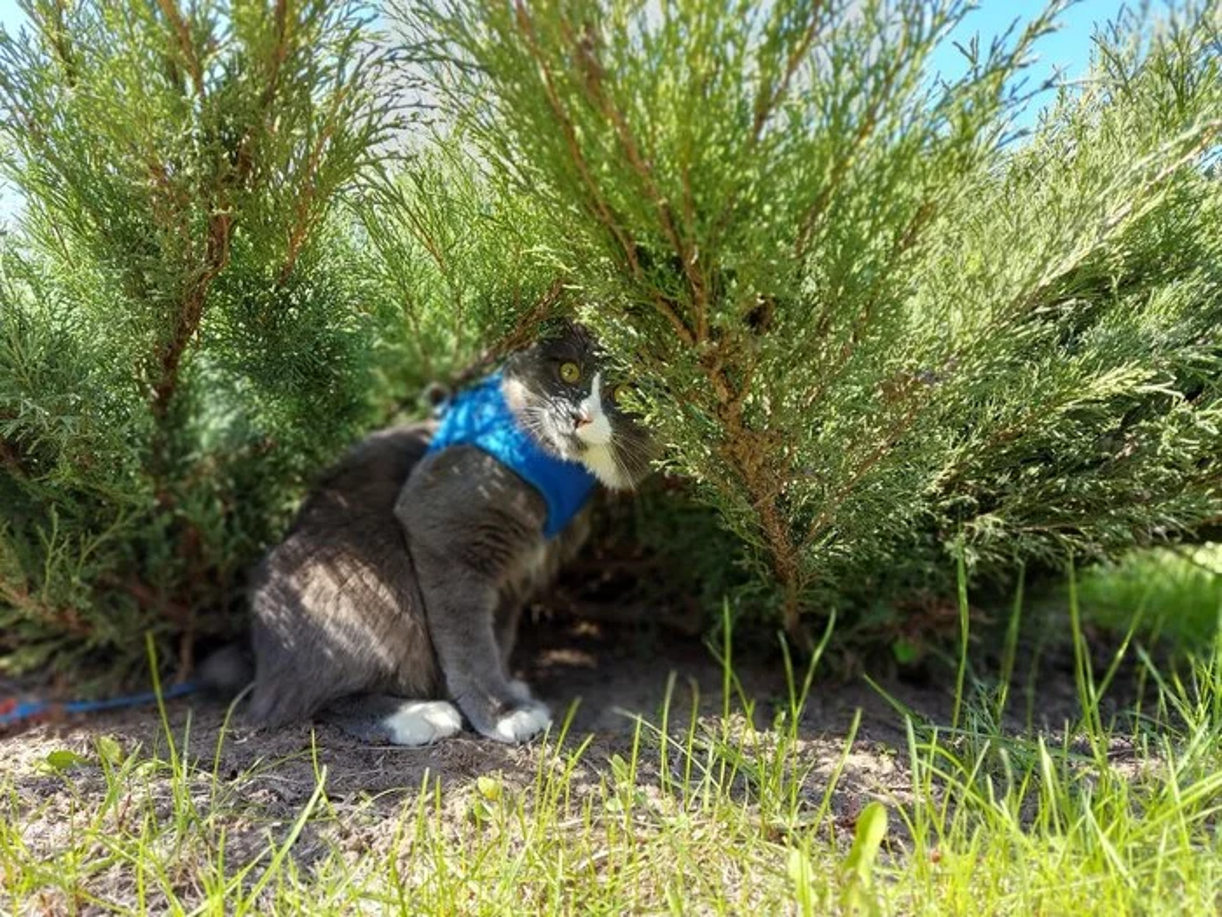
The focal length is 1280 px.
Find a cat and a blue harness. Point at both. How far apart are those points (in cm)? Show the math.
Cat: at (440, 554), depth: about 110.1 cm
Blue harness: at (514, 449), depth: about 108.2 cm
Gap in the image plane: about 11.1 cm
Depth gap = 110.1 - 108.2 = 1.9 cm
Total distance = sqrt(gap in the image plane^2 + depth gap^2) = sqrt(11.1^2 + 1.9^2) = 11.3 cm
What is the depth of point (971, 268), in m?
0.815
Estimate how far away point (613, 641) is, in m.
1.357
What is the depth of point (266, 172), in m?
0.883
